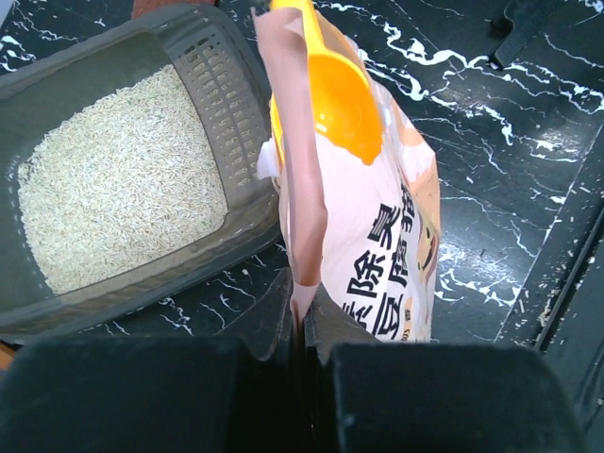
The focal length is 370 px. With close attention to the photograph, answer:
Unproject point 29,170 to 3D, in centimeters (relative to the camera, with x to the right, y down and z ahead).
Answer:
(-32.9, -7.2, 43.7)

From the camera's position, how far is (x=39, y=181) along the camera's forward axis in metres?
0.433

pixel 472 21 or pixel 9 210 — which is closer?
pixel 472 21

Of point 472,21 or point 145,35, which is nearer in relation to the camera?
point 145,35

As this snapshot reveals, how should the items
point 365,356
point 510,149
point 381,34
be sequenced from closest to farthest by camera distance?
point 365,356, point 510,149, point 381,34

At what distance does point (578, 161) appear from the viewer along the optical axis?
364 mm

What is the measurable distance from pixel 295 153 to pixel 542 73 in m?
0.403

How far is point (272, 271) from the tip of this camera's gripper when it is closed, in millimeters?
253

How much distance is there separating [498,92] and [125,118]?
0.409 meters

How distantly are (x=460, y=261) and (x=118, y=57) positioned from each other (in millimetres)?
406

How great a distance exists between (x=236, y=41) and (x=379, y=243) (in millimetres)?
262

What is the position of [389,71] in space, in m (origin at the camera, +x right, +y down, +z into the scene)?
(0.093, -0.173, 0.398)

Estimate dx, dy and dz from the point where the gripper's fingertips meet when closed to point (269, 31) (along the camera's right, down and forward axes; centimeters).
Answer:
(-0.6, -6.4, -6.6)

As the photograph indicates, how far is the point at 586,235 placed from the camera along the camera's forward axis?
0.366m

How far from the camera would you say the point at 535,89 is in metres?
0.375

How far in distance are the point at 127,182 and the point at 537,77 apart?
1.477ft

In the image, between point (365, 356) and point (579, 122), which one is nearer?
point (365, 356)

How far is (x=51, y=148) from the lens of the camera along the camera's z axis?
0.433m

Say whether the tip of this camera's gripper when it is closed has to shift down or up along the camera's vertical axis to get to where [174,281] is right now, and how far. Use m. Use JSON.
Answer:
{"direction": "down", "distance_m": 0.026}

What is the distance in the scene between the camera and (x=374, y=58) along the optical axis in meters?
0.402

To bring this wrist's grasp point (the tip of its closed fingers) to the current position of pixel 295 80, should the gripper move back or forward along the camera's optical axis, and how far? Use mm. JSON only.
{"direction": "back", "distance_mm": 64}

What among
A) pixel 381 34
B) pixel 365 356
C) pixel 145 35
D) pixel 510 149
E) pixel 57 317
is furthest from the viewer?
pixel 381 34

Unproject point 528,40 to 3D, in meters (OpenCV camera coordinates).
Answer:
(0.233, -0.196, 0.376)

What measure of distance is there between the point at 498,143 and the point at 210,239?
30.2 centimetres

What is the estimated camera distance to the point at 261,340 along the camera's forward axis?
0.078 m

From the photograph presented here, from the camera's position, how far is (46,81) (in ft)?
1.190

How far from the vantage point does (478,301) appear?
0.366 metres
